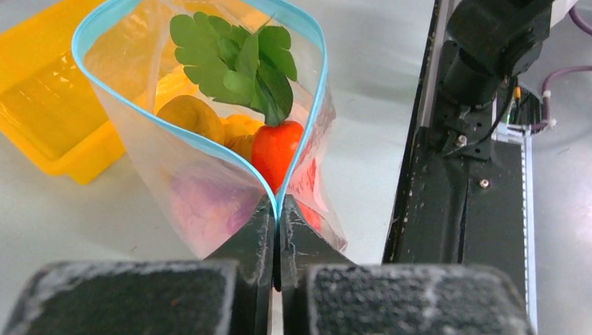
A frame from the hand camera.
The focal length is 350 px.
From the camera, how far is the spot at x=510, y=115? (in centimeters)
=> 44.5 cm
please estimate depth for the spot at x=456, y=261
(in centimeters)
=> 34.6 cm
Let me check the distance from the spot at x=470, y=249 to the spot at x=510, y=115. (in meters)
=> 0.202 m
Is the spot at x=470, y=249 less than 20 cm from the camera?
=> No
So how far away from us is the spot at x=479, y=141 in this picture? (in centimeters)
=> 41.1 cm
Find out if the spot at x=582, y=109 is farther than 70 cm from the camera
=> No
